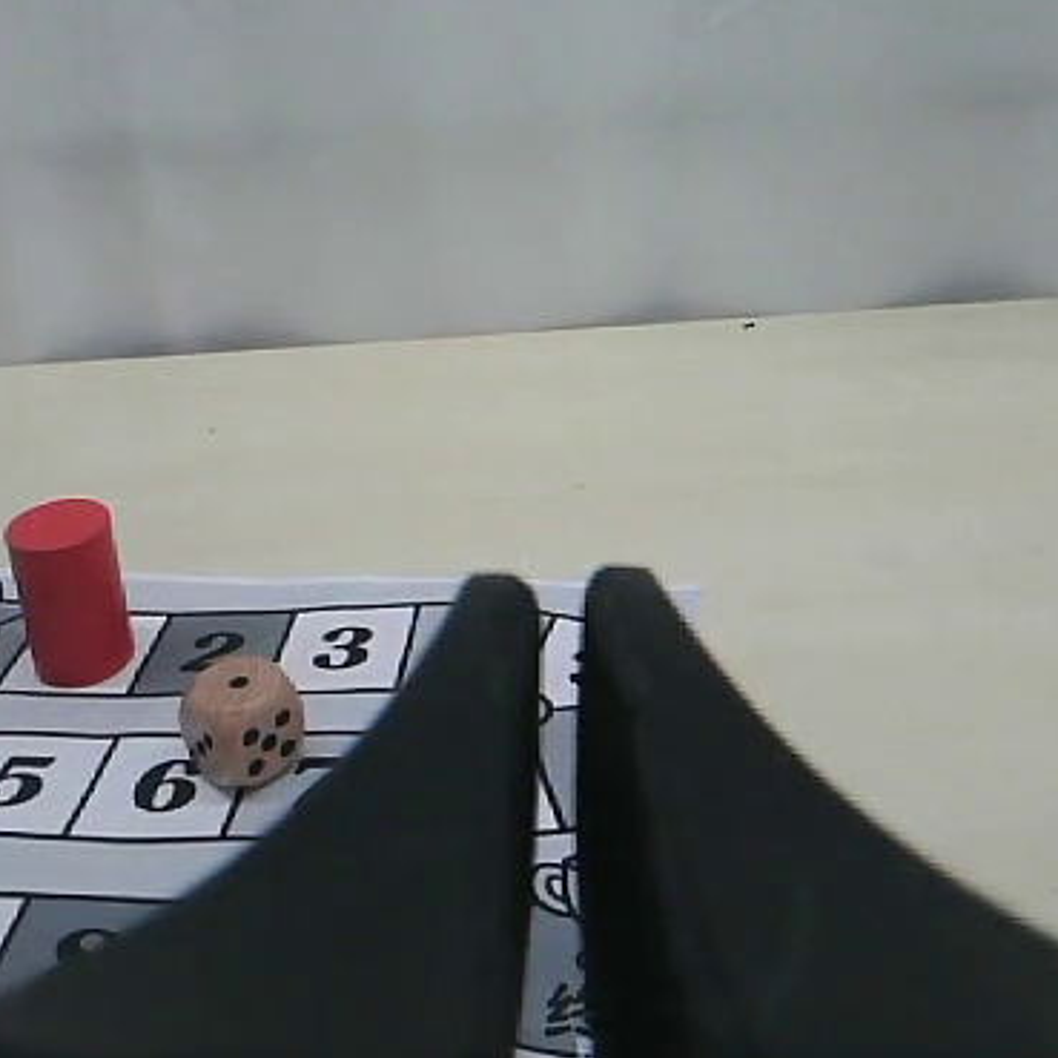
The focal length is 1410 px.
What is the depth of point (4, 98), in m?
0.681
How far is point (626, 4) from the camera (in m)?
0.678
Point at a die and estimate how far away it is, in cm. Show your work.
Position in the image: (239, 709)
Edges: (242, 658), (242, 787)
Span in the image = 787 - 658 = 129 px
Actual span ≈ 3.8 cm
Depth = focal length * actual span / span in the image = 1410 * 3.8 / 129 = 41.5 cm
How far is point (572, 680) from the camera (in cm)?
11.3
